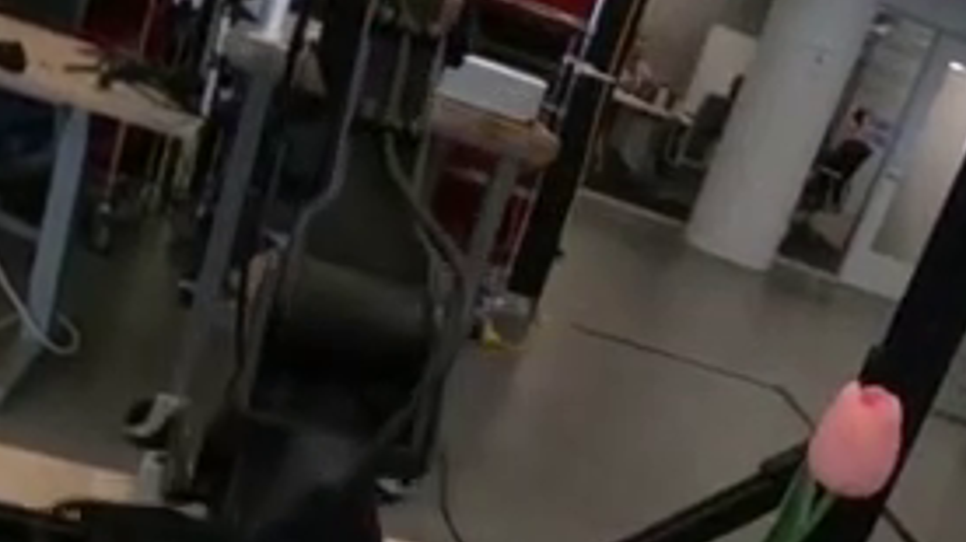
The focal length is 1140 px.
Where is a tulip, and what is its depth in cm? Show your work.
Location: (859, 428)
Endpoints: (833, 494), (885, 390)
Apparent size = sqrt((885 - 833)**2 + (494 - 390)**2) = 116 px
True size ~ 4.7 cm
Distance = focal length * true size / apparent size = 1140 * 4.7 / 116 = 46.2 cm
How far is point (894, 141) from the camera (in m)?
5.761
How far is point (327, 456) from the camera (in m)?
0.436
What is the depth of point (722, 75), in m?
5.725
